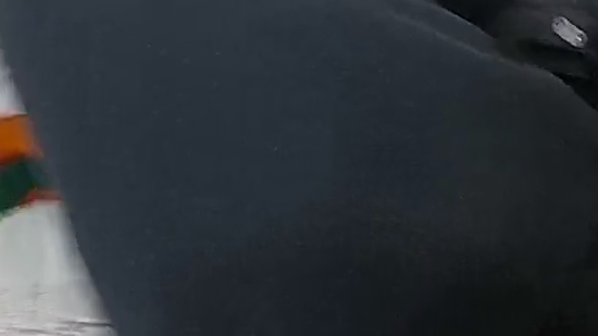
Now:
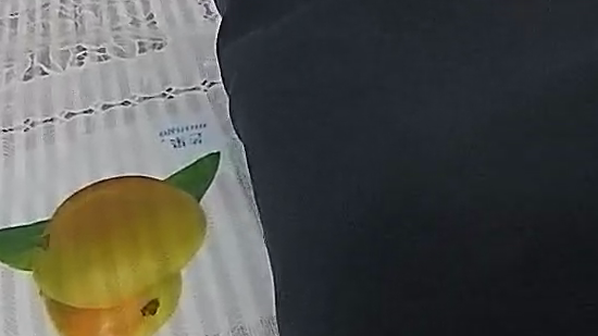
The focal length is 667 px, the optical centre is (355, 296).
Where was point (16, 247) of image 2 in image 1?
out of view
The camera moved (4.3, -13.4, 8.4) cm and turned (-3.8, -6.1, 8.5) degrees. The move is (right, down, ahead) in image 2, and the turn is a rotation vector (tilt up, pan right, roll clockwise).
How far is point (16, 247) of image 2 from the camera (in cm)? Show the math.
Same point in image 1: out of view, so can't triangulate
Depth by eye ≈ 18.1 cm
